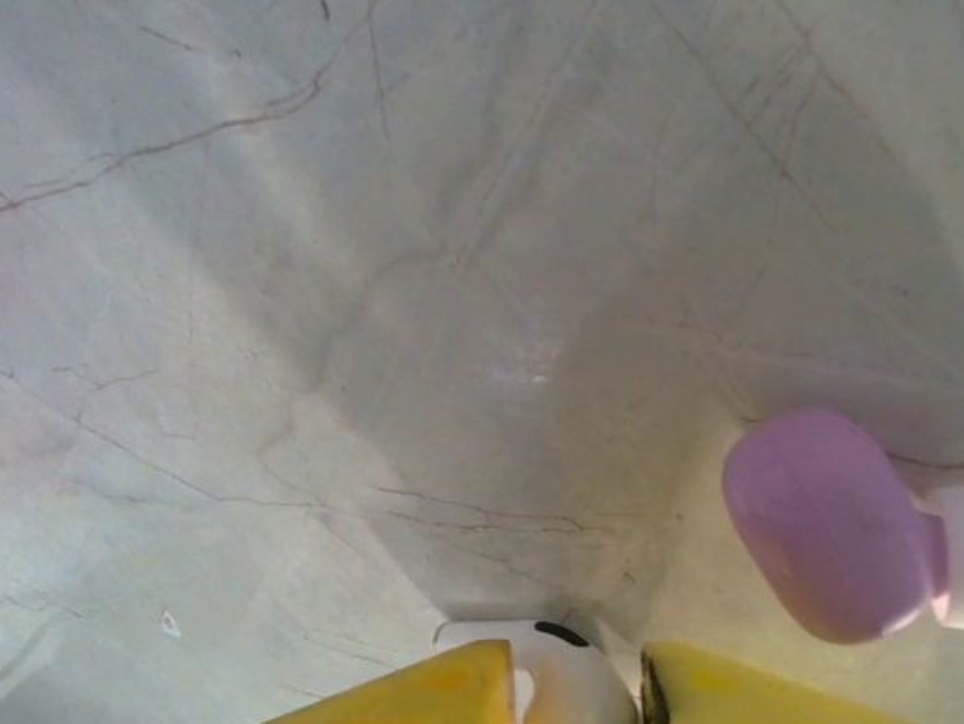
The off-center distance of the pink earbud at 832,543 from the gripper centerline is 2.0 cm right.
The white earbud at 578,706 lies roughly 0.3 cm from the fingertips.
